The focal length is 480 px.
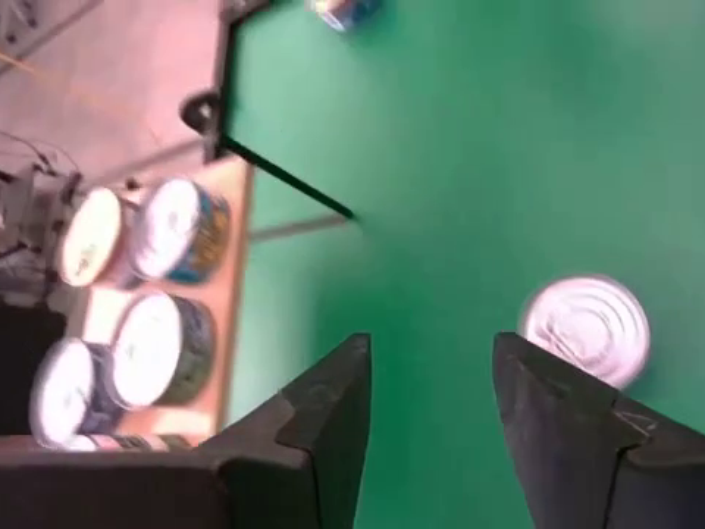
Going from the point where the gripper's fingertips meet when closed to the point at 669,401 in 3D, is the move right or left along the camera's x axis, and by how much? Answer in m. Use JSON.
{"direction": "right", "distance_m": 0.194}

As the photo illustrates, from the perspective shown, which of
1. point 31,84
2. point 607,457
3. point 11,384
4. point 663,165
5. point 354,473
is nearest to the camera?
point 607,457

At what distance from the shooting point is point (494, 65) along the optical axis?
0.450 m

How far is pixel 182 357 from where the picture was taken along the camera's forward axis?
0.329 meters

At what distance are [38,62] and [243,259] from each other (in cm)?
432.3

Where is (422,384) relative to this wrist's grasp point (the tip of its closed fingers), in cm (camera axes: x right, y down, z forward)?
(4.2, 8.4, 30.2)

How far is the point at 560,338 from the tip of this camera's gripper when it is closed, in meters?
0.254

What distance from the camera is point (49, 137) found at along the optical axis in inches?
128.59

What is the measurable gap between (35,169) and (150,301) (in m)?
3.303

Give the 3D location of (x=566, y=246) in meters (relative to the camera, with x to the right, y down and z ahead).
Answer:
(0.171, -0.015, 0.366)

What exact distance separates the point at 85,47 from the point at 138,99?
100.3 centimetres

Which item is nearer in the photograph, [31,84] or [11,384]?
[11,384]

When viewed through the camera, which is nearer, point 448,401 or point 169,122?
point 448,401

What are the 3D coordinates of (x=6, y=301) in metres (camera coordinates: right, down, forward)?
(-1.767, 0.193, 2.564)

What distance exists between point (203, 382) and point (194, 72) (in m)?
2.435

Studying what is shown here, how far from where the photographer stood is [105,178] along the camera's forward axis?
269.4cm

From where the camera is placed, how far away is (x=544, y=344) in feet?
1.083

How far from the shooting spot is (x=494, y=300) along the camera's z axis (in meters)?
0.391

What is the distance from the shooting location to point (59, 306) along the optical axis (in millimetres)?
2620

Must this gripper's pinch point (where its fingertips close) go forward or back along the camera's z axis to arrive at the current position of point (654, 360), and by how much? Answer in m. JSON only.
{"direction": "forward", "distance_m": 0.203}

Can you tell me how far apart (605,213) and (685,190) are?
5.5 centimetres

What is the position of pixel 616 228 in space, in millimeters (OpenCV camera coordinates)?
(202, -28, 348)

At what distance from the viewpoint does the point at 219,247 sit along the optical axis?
371mm

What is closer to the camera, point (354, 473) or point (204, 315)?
point (354, 473)

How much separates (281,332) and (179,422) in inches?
7.03

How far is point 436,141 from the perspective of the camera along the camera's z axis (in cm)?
46.6

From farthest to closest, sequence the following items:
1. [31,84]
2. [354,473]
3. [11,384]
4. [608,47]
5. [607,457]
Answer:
[31,84]
[11,384]
[608,47]
[354,473]
[607,457]
